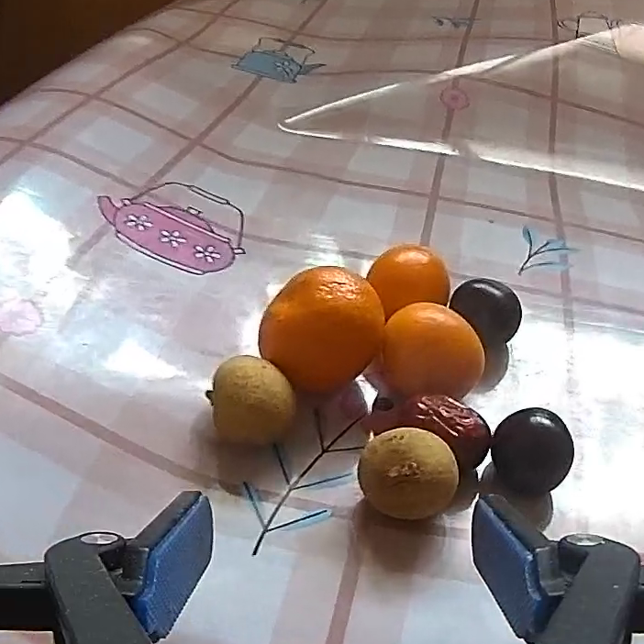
Q1. If a laser pointer held at the tan fruit @ column 405, row 468 put its dot on the dark fruit @ column 532, row 448, in which direction across the image was it shining, left or right?
A1. right

Q2. If the image is rotated 180 degrees, which side of the tan fruit @ column 405, row 468 does the dark fruit @ column 532, row 448 end up on: right or left?
A2. left

